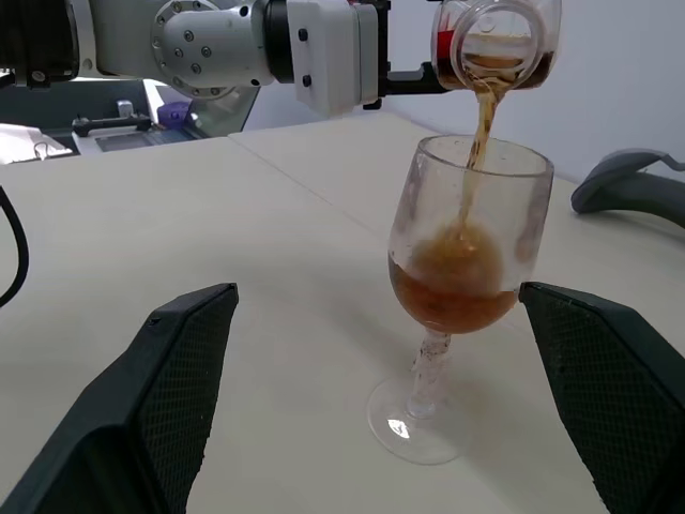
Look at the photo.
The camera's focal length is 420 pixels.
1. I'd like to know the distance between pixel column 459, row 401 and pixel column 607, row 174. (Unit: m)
approximately 0.38 metres
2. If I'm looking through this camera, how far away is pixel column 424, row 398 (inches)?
approximately 10 inches
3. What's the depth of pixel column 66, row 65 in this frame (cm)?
approximately 23 centimetres
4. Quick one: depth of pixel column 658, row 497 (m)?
approximately 0.06 metres
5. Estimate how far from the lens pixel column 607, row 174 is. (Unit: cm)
approximately 50 centimetres
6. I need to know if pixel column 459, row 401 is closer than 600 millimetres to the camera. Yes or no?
yes
